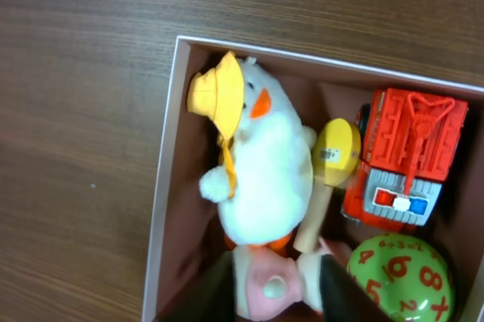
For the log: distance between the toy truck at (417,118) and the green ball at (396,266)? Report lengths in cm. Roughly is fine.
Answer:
~8 cm.
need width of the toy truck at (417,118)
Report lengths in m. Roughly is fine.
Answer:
~0.05 m.
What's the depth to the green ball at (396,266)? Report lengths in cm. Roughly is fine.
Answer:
~17 cm.
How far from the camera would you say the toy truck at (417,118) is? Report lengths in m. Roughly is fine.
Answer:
~0.16 m.
